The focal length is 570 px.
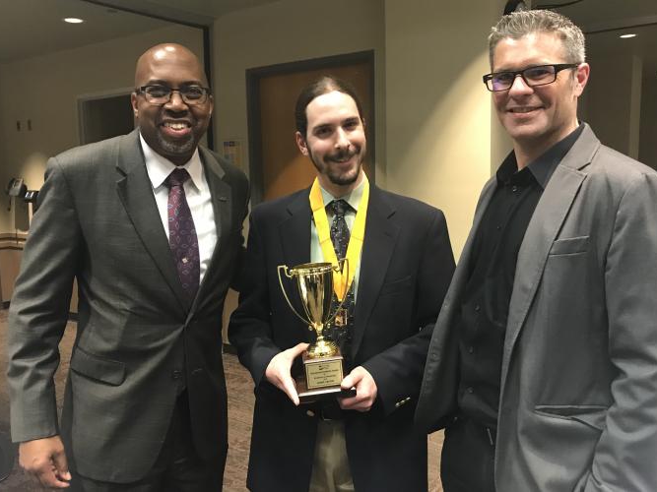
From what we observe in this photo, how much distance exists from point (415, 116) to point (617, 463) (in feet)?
8.81

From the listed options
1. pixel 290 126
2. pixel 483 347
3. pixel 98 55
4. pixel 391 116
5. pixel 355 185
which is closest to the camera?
pixel 483 347

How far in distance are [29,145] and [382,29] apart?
4.26 m

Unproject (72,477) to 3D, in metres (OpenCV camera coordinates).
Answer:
(-0.68, 0.61, 1.51)

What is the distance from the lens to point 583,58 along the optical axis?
121 cm

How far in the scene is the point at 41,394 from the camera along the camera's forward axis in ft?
4.67

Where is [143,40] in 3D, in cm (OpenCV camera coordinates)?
(-158, -175, 487)

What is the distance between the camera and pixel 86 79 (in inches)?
212

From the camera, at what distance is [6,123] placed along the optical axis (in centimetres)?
608

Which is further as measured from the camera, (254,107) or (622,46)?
(622,46)

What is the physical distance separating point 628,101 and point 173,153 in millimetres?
6236

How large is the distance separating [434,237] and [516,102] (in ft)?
1.47

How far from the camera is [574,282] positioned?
109 cm

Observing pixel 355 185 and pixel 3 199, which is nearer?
pixel 355 185

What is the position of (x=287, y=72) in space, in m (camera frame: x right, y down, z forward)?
(-0.31, -1.30, 4.26)

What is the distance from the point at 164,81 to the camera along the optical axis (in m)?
1.47

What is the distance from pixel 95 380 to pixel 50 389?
11cm

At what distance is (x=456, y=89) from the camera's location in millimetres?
3239

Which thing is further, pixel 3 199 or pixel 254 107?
pixel 3 199

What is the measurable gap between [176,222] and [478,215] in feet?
2.54

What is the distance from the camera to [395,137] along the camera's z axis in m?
3.54

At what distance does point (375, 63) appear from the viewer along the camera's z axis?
376cm

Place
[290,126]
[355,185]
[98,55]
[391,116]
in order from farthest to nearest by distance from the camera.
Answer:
1. [98,55]
2. [290,126]
3. [391,116]
4. [355,185]
